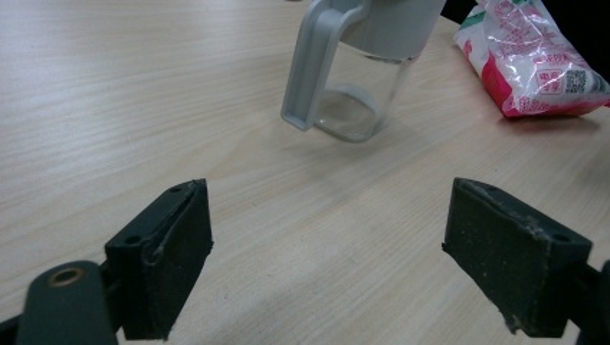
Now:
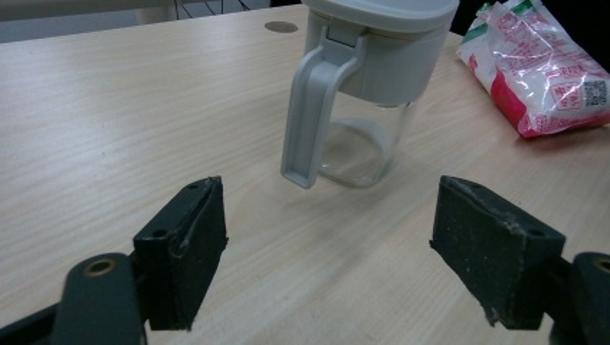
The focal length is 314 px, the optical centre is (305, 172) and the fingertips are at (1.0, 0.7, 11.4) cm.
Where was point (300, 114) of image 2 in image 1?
[305, 56]
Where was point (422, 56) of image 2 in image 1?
[423, 14]
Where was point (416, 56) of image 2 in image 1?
[418, 13]
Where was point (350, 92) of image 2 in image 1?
[352, 43]
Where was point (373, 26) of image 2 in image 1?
out of view
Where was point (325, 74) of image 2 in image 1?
[331, 18]
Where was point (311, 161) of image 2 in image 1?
[310, 105]
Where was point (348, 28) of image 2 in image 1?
out of view
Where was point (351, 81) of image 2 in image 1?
[354, 31]
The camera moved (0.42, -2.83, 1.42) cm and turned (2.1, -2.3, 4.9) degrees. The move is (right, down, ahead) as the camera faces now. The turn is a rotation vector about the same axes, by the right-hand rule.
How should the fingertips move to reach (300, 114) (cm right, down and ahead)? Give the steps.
Same point in image 1: (305, 56)
Lens distortion: small
Corrected for the turn = (305, 56) rotated by (-2.1, 2.3, -4.9) degrees = (308, 69)
Disparity in y = 69 - 114 = -45 px
Pixels from centre = 69 - 172 = -103 px
Depth = (focal length * move down - pixels from centre * move ahead) / disparity = (314 * (-2.83) - (-103) * 1.42) / (-45) = (-888.62 - (-146.26)) / (-45) = -742.36 / (-45) = 16.5 cm
Right of the camera = (x - centre x) * depth / focal length = (300 - 305) * 16.5 / 314 = -0.3 cm
Down from the camera = (y - centre y) * depth / focal length = (114 - 172) * 16.5 / 314 = -3.0 cm
Offset = (right, down, depth) - fingertips = (-0.3, -3.0, 16.5) - (1.0, 0.7, 11.4) = (-1.3, -3.7, 5.1) cm
Between the fingers? no
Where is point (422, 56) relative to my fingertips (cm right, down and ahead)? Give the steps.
Same point in image 1: (423, 14)
Lens distortion: small
Corrected for the turn = (423, 14) rotated by (-2.1, 2.3, -4.9) degrees = (422, 16)
Disparity in y = 16 - 56 = -40 px
Pixels from centre = 16 - 172 = -156 px
Depth = (focal length * move down - pixels from centre * move ahead) / disparity = (314 * (-2.83) - (-156) * 1.42) / (-40) = (-888.62 - (-221.52)) / (-40) = -667.1 / (-40) = 16.7 cm
Right of the camera = (x - centre x) * depth / focal length = (422 - 305) * 16.7 / 314 = 6.2 cm
Down from the camera = (y - centre y) * depth / focal length = (56 - 172) * 16.7 / 314 = -6.2 cm
Offset = (right, down, depth) - fingertips = (6.2, -6.2, 16.7) - (1.0, 0.7, 11.4) = (5.2, -6.9, 5.3) cm
Between the fingers? no
